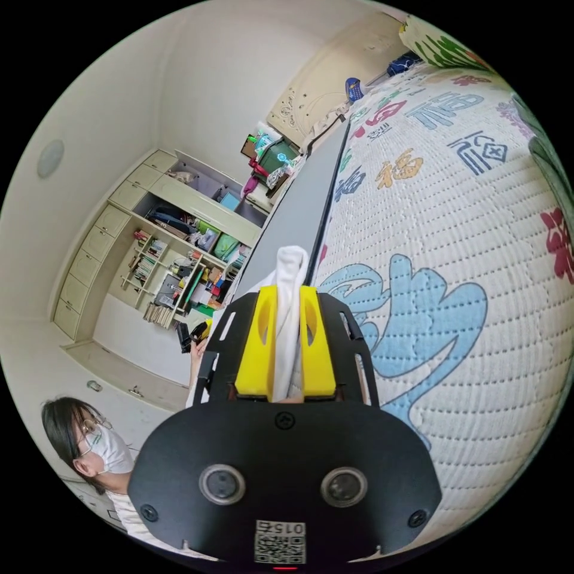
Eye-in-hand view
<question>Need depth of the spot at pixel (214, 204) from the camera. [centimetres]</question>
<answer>306.1 centimetres.</answer>
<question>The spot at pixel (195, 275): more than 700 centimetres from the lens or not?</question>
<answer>No.</answer>
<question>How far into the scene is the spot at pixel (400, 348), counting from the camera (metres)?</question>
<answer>0.113 metres.</answer>
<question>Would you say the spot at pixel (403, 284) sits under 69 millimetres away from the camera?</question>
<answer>No.</answer>
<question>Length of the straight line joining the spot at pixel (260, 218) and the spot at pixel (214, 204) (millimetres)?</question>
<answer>1086 millimetres.</answer>
